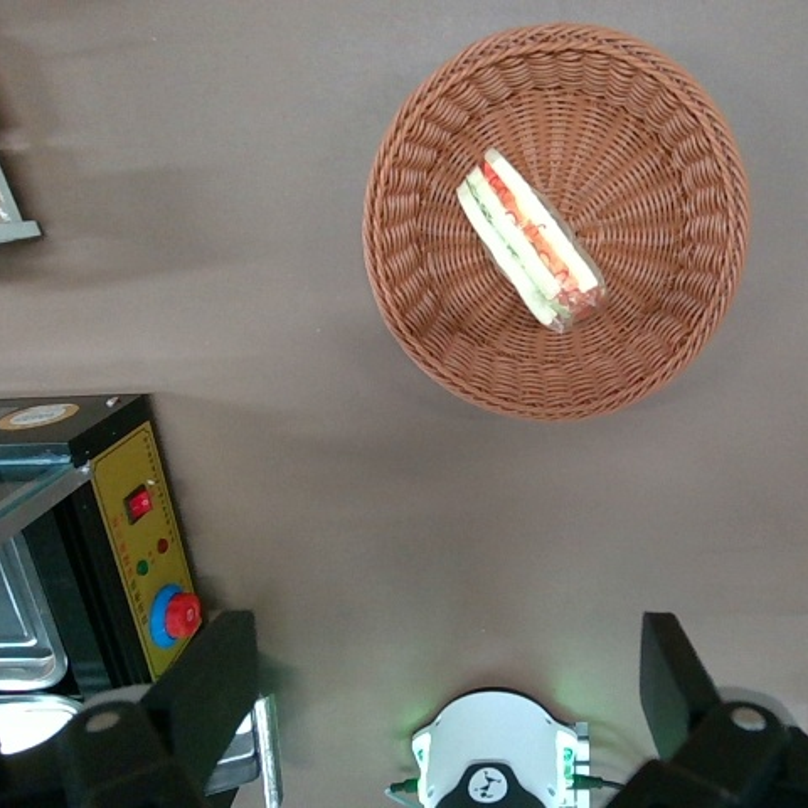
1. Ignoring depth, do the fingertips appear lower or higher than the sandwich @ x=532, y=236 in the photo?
lower
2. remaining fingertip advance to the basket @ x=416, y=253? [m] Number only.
0.402
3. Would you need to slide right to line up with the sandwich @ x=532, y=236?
yes
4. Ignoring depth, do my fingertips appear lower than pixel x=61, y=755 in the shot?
no
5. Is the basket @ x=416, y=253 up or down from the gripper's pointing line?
up
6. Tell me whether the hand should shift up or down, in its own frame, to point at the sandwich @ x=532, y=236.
up
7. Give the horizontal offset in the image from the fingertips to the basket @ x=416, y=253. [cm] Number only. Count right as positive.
-5.7
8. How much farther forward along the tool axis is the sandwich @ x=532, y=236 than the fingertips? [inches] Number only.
12.6
